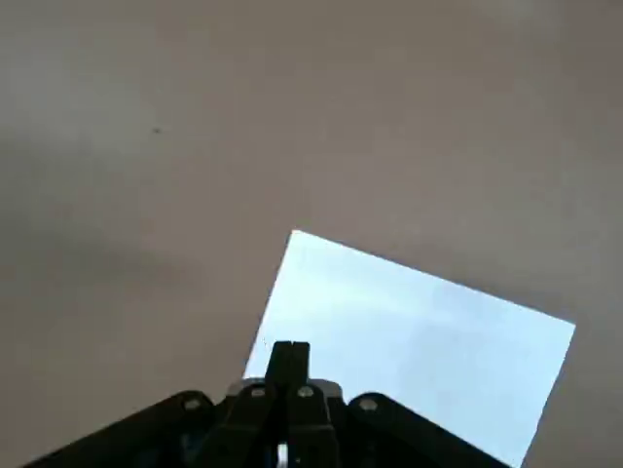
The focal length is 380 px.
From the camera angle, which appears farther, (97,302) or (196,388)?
(196,388)

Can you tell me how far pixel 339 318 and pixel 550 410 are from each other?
25.2cm

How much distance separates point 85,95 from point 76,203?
8.5 centimetres

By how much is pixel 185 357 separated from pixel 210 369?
0.080ft

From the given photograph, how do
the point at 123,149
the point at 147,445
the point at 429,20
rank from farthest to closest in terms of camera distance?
the point at 429,20
the point at 123,149
the point at 147,445

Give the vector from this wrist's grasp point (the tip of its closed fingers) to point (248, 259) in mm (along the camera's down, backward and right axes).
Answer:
(-33, -171, -47)

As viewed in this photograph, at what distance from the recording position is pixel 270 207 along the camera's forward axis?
1.062 ft

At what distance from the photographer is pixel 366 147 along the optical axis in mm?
329

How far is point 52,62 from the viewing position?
0.287 meters

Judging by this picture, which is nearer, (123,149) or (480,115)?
(123,149)

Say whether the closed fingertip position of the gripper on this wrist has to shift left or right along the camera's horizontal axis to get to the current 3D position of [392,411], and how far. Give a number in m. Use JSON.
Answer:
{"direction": "right", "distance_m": 0.029}

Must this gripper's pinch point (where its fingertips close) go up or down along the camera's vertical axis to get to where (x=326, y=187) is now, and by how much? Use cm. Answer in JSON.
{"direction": "up", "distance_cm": 9.5}

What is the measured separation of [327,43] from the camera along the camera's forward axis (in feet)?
1.030

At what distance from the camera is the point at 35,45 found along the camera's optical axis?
0.283 metres

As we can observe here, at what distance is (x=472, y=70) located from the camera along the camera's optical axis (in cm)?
33.4

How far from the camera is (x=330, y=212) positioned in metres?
0.331

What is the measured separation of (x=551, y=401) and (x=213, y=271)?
1.203 feet

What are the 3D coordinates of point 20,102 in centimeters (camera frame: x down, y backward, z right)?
(-10.4, -28.7, -22.4)

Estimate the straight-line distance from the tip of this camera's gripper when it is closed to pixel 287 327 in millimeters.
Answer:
185

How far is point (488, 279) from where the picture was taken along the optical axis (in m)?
0.360

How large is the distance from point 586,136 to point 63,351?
20.05 inches

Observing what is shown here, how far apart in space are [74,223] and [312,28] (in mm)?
252

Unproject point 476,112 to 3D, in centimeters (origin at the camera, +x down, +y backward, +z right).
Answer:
(-11.4, -33.9, 14.7)

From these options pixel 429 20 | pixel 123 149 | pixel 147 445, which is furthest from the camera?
pixel 429 20

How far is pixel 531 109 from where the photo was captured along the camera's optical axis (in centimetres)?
34.6

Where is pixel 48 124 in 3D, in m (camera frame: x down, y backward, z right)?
(-0.090, -0.291, -0.206)
